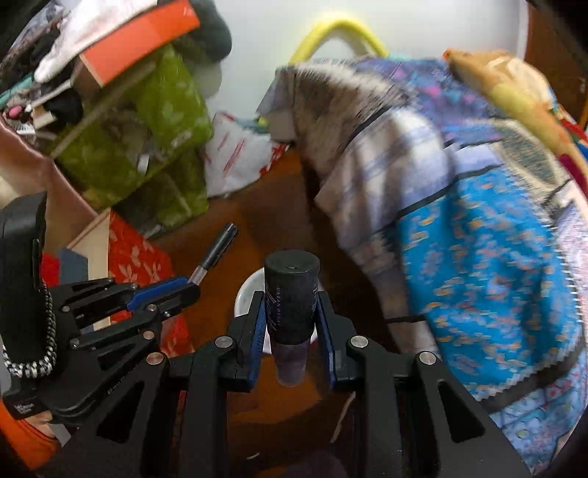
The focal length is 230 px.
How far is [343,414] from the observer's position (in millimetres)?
437

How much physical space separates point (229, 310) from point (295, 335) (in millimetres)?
578

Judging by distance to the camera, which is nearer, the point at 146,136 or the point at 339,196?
the point at 339,196

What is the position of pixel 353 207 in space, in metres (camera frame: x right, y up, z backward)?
(0.084, 0.046, -0.277)

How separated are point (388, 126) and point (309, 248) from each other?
504 mm

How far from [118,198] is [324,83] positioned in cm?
59.8

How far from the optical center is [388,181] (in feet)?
0.757

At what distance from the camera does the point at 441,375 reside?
0.175ft

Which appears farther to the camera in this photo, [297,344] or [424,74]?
[424,74]

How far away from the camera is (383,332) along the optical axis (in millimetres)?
531

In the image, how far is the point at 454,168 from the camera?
186 mm

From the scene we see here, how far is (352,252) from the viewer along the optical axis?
1.032ft

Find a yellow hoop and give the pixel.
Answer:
(341, 26)

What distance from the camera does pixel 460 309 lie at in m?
0.176

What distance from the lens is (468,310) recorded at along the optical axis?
0.171 meters

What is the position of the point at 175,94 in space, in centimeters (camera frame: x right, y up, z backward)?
(-25.2, 33.8, -38.5)

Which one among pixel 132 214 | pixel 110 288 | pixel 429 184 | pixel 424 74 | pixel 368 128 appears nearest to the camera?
pixel 110 288

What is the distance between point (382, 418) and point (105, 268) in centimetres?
54.7
